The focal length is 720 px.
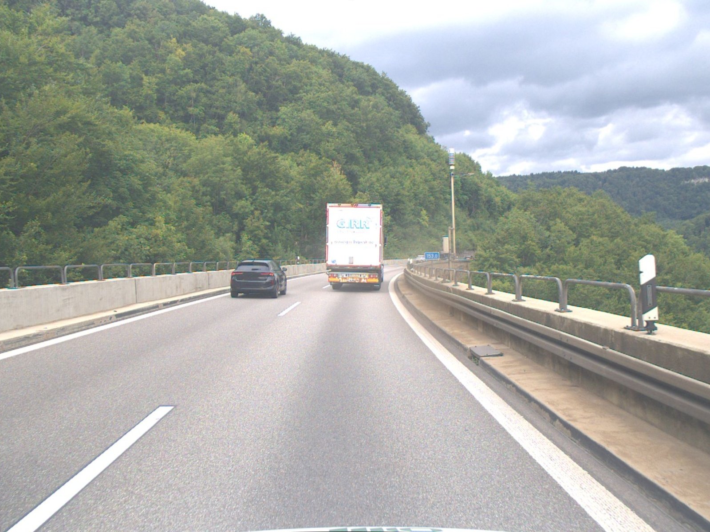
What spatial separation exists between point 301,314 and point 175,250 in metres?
12.4

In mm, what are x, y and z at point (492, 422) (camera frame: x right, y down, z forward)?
(1299, 1412, 6782)

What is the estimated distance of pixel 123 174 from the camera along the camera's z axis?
33393 mm

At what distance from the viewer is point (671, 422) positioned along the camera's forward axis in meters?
5.90

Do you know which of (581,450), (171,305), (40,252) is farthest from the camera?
(171,305)

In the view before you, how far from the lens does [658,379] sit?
5.95 m

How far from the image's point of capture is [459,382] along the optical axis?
917cm

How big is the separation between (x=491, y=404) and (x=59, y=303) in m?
10.9

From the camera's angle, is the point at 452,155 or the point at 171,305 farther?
the point at 171,305

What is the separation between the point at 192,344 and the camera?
12597 mm

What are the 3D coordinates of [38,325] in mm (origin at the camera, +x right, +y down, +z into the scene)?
(-6282, 1121, 14164)

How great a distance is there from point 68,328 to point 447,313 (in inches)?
351

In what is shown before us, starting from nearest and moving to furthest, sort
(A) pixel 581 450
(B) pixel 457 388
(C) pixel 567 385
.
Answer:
(A) pixel 581 450
(C) pixel 567 385
(B) pixel 457 388

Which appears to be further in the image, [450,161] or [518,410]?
[450,161]

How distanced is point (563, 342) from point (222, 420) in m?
4.07

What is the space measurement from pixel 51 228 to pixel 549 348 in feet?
60.4

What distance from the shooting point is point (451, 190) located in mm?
20431

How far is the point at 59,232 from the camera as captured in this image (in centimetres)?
2242

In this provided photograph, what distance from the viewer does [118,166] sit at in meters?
31.7

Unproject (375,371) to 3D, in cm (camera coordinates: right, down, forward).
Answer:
(28, 138, 983)

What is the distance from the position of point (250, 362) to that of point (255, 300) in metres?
14.9

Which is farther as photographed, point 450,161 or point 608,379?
point 450,161

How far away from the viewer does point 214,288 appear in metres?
30.2
